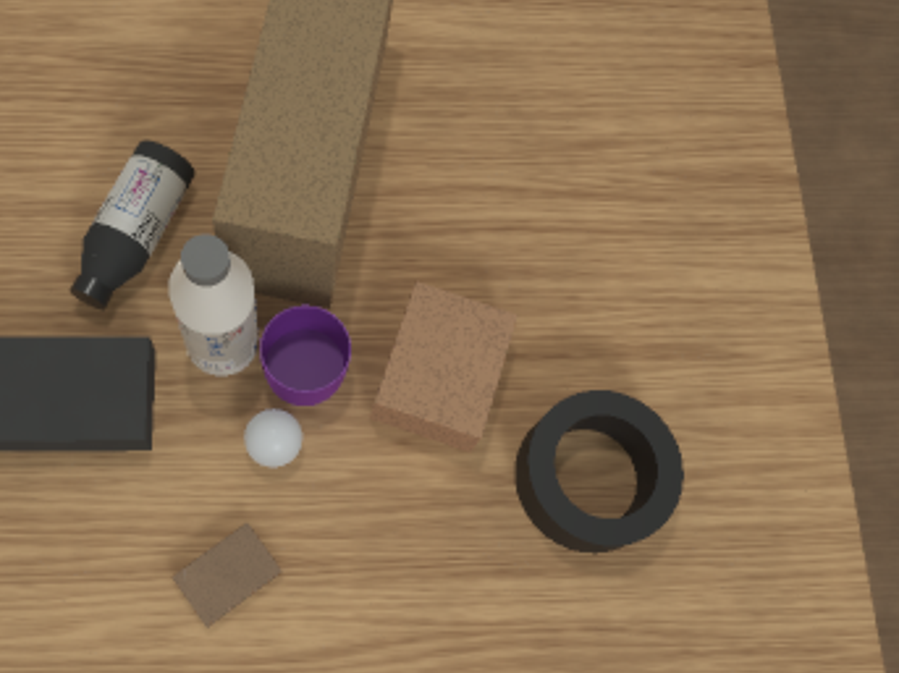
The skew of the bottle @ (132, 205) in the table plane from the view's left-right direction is 68 degrees.
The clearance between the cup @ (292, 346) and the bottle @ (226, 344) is 0.6 cm.
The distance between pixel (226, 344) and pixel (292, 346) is 8.6 cm.
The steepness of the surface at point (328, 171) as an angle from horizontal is 0 degrees.
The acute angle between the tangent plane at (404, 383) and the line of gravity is 90 degrees.
